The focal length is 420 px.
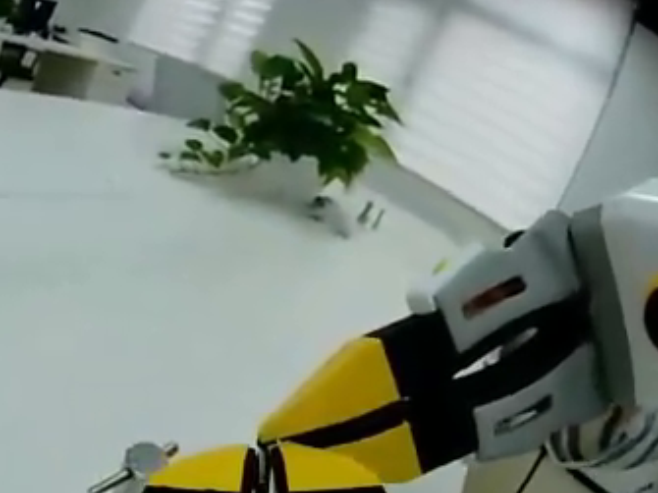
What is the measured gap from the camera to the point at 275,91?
894 millimetres

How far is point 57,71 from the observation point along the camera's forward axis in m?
2.658

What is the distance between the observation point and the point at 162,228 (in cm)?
51.1

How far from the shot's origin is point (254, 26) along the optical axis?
9.319 ft

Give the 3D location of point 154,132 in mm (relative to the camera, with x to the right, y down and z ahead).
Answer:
(-446, -305, 990)

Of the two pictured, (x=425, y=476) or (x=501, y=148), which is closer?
(x=425, y=476)

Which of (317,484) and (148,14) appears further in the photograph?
(148,14)

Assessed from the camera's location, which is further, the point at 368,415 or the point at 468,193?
the point at 468,193

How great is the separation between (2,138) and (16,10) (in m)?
2.763

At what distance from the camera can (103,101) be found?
8.873ft

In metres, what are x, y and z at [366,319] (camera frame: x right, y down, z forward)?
(0.055, 0.103, 0.588)

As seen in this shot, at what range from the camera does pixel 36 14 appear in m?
2.344

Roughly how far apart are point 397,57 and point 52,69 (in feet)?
9.015

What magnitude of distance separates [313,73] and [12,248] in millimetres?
751

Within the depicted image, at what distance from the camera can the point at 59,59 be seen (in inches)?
104.16

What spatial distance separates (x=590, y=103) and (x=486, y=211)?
0.980m

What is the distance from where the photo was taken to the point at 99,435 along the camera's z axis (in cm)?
20.7

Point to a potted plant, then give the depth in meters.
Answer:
(297, 116), 0.858 meters
